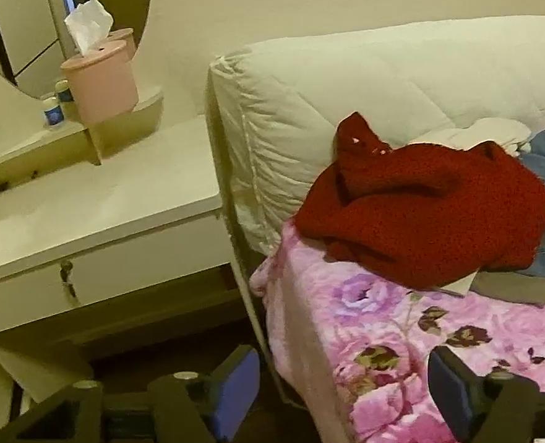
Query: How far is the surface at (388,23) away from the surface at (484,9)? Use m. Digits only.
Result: 0.220
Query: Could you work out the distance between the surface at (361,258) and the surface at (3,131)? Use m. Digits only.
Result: 0.658
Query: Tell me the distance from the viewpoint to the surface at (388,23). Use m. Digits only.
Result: 0.823
